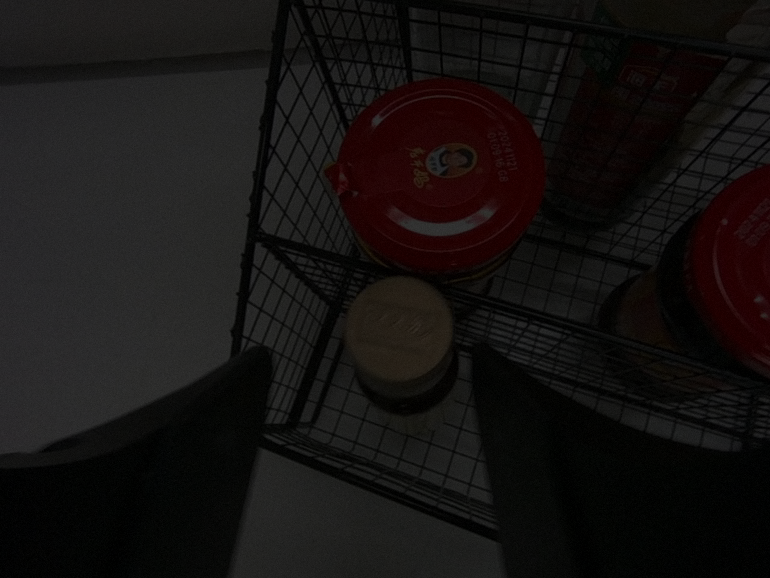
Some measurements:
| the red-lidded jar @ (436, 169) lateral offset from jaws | 0.02 m right. |
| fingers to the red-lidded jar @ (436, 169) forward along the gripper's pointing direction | 0.04 m. |
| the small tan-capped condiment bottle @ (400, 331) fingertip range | 0.03 m. |
